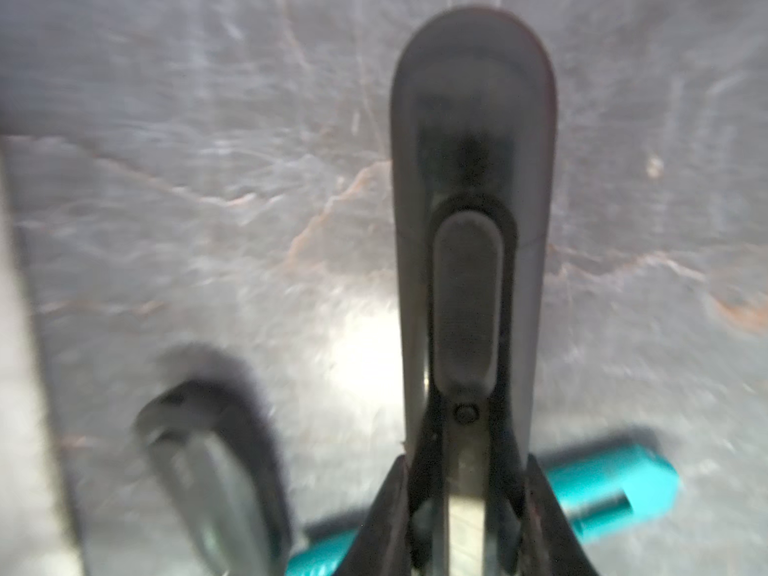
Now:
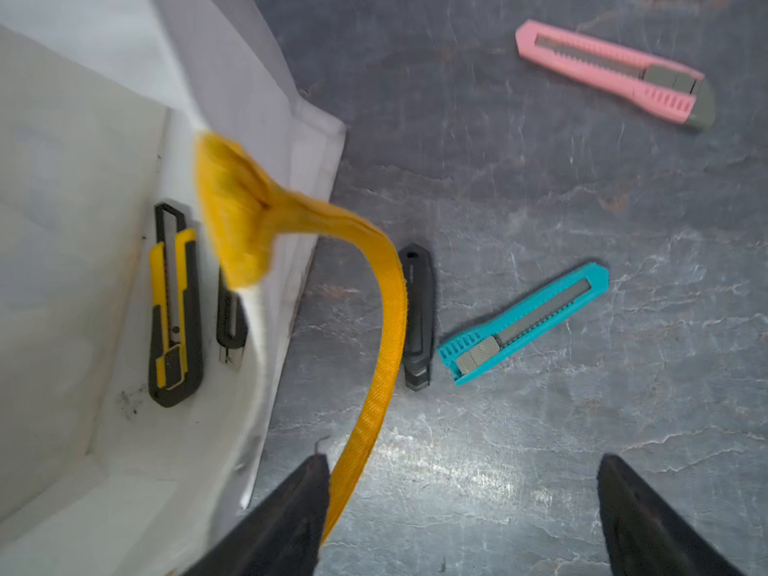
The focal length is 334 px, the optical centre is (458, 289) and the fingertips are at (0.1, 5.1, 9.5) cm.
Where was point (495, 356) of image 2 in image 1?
out of view
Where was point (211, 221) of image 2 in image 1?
out of view
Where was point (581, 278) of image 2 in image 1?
[614, 491]
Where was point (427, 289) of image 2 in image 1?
[233, 488]
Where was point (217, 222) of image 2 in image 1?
out of view
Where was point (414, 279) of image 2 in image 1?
[196, 482]
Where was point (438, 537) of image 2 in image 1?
out of view
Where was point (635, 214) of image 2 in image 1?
out of view
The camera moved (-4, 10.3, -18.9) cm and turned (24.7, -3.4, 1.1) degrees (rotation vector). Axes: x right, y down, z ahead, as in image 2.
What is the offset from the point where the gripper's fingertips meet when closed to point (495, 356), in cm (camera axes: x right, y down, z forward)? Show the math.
Match in image 1: out of view, so can't triangulate
Depth by eye ≈ 25.9 cm
Right of the camera ≈ 2.9 cm
Down from the camera ≈ 4.9 cm
Offset = (right, down, depth) - fingertips = (2.9, 4.9, 25.9) - (0.1, 5.1, 9.5) = (2.8, -0.2, 16.4) cm
If I closed now, would that point be between the fingertips? no
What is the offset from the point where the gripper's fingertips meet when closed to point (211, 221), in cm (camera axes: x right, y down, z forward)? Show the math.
Match in image 1: out of view, so can't triangulate
Depth by eye ≈ 8.1 cm
Right of the camera = (x - centre x) * depth / focal length = (211 - 458) * 8.1 / 334 = -6.0 cm
Down from the camera = (y - centre y) * depth / focal length = (221 - 289) * 8.1 / 334 = -1.6 cm
Offset = (right, down, depth) - fingertips = (-6.0, -1.6, 8.1) - (0.1, 5.1, 9.5) = (-6.1, -6.7, -1.4) cm
If I closed now, would that point be between the fingertips? no
